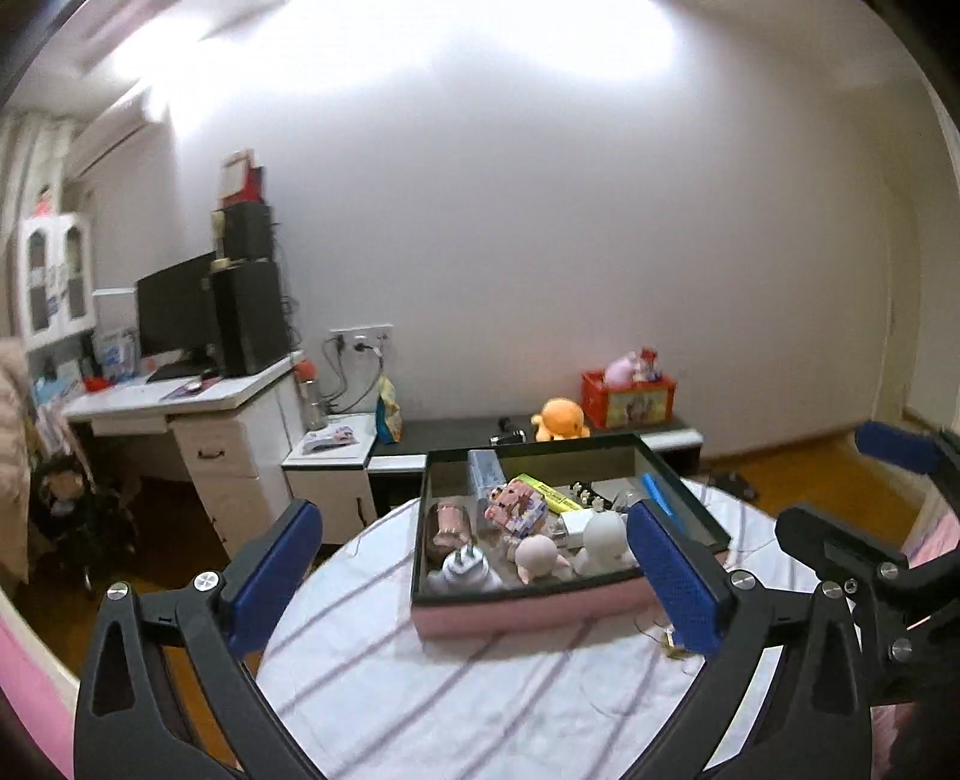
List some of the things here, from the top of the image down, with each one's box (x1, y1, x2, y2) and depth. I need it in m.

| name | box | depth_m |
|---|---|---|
| black speaker | [222, 202, 274, 261] | 0.968 |
| black computer monitor | [136, 253, 216, 380] | 1.111 |
| black speaker | [208, 260, 289, 377] | 1.043 |
| pink round toy | [604, 352, 640, 387] | 1.274 |
| white desk | [62, 357, 304, 557] | 0.892 |
| red plastic basket | [581, 370, 677, 428] | 1.255 |
| orange plush toy | [531, 398, 590, 442] | 1.178 |
| pink storage box | [410, 433, 730, 638] | 0.461 |
| clear plastic box | [467, 449, 506, 536] | 0.390 |
| white plush toy | [573, 511, 637, 577] | 0.276 |
| white plush toy | [515, 535, 570, 584] | 0.304 |

